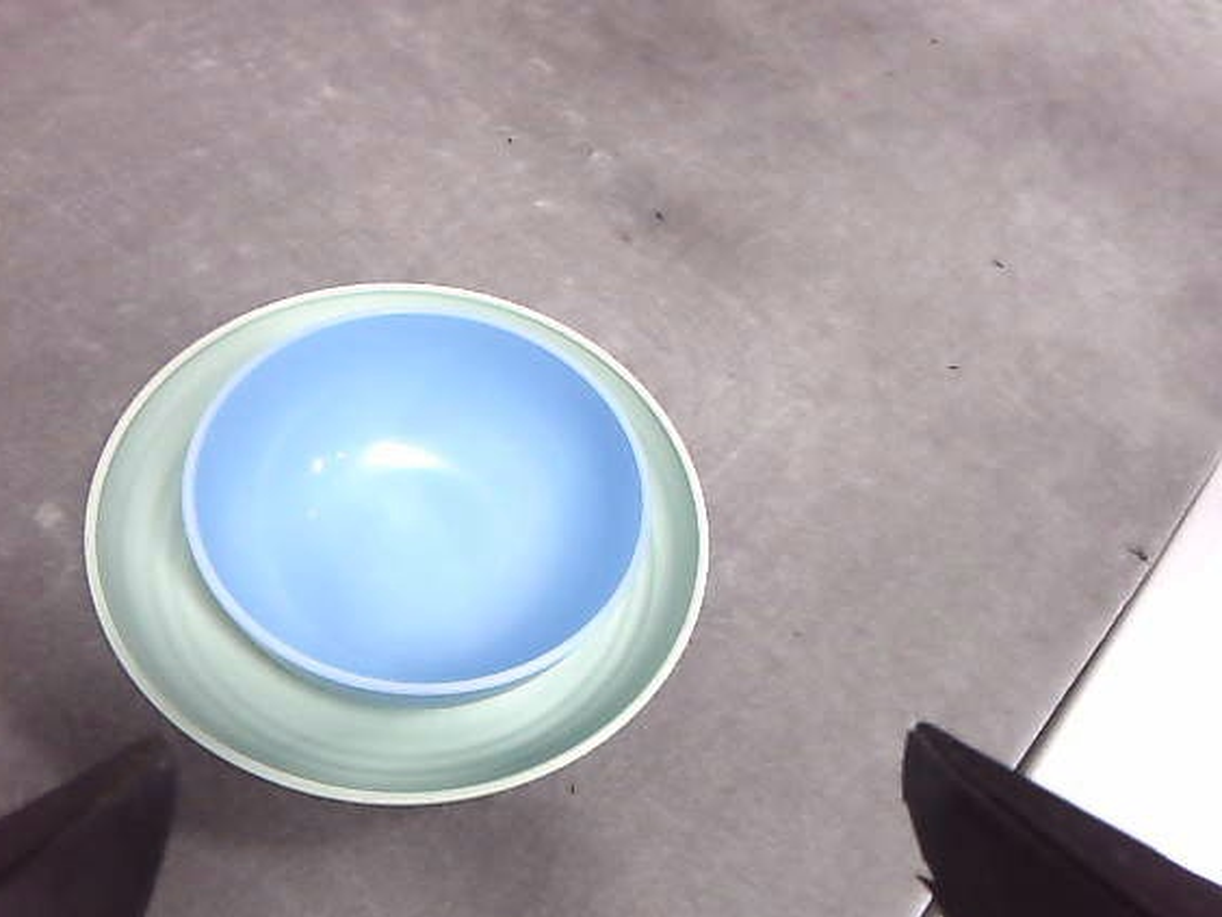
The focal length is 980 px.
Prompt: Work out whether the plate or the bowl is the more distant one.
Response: bowl

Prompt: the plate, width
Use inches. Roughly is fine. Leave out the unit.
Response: 7

